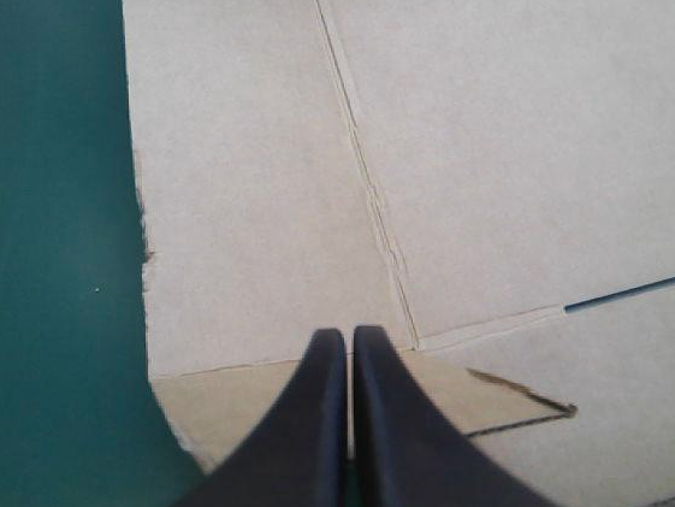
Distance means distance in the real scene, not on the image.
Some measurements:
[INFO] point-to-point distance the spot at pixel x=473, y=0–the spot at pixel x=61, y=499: 28.8 centimetres
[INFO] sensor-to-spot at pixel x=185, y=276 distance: 25.6 centimetres
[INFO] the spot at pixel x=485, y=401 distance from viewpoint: 22.1 centimetres
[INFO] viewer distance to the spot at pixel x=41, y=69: 32.2 centimetres
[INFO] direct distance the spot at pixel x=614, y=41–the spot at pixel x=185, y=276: 22.5 centimetres
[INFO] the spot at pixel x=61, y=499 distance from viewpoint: 23.0 centimetres
